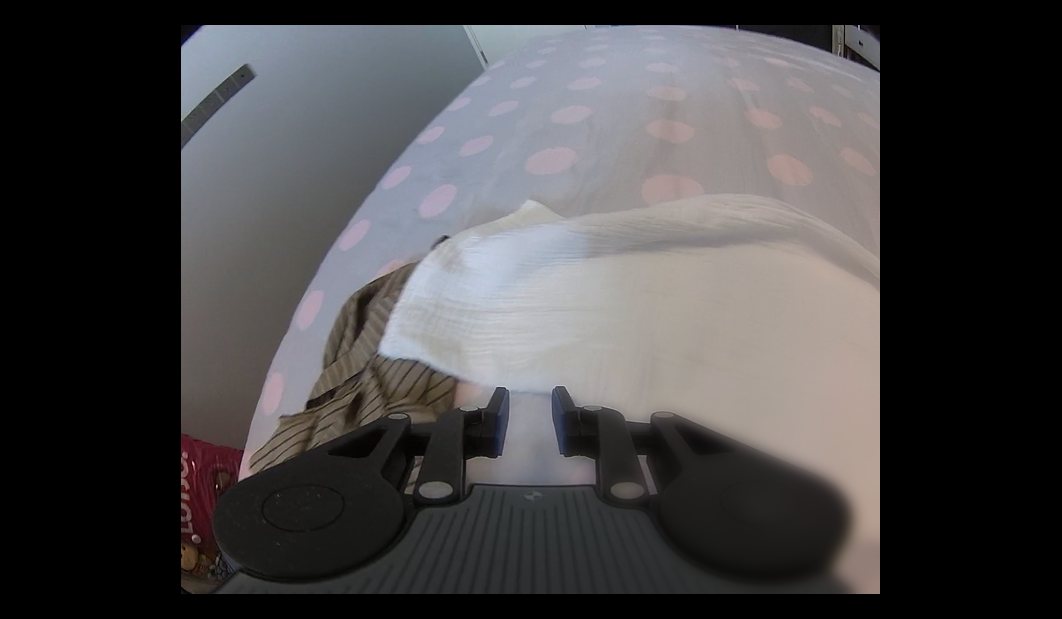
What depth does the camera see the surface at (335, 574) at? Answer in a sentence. Measured from the camera, the surface at (335, 574) is 0.035 m away.
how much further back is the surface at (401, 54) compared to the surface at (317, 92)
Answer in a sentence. The front-to-back separation from the surface at (317, 92) back to the surface at (401, 54) is 0.164 m.
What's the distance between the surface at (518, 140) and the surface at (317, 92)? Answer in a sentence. The Euclidean distance from the surface at (518, 140) to the surface at (317, 92) measures 0.902 m.
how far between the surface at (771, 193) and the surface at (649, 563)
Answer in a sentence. A straight line from the surface at (771, 193) to the surface at (649, 563) would be 0.378 m long.
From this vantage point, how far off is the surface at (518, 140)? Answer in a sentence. The camera sees the surface at (518, 140) at a depth of 0.378 m.
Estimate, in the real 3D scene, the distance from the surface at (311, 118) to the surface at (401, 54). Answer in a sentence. The direct distance between the surface at (311, 118) and the surface at (401, 54) works out to 0.446 m.
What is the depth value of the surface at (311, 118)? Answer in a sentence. The photo places the surface at (311, 118) at a depth of 0.707 m.
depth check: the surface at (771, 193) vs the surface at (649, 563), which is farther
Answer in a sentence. Of the surface at (771, 193) and the surface at (649, 563), the more remote from the camera is the surface at (771, 193).
